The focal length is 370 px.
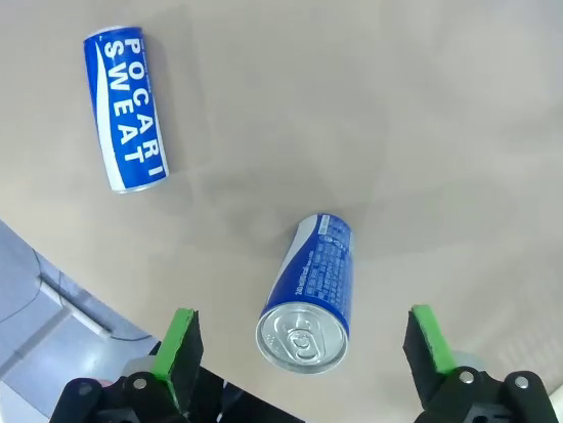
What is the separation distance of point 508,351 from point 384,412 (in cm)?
15.7

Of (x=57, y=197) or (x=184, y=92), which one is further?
(x=57, y=197)

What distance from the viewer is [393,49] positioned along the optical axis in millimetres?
251

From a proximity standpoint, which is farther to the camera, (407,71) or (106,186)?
(106,186)

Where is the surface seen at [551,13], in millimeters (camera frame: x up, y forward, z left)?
(157, 209, -216)

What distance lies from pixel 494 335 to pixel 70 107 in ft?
1.58

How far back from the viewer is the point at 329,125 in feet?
0.92

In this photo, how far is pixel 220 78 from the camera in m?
0.28

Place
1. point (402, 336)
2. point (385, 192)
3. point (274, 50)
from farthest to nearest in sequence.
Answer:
1. point (402, 336)
2. point (385, 192)
3. point (274, 50)

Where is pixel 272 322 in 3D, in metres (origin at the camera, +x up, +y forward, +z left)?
(-0.061, 0.198, 0.005)

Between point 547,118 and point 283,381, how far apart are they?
0.37 metres

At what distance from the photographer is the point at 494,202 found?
0.27 m

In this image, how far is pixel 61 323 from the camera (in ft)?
5.11

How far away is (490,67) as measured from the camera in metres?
0.24

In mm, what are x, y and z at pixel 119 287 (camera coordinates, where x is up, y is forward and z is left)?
(-85, 384, 182)

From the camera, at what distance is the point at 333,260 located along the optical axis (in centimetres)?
23.6

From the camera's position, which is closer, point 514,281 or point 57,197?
point 514,281

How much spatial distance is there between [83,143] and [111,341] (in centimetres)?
167.8

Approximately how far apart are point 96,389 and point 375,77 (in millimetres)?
261

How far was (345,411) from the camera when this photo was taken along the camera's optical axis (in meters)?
0.39

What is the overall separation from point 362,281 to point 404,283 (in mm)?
38

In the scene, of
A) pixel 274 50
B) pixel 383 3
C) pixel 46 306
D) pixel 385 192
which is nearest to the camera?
pixel 383 3

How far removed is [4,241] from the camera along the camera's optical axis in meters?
1.63
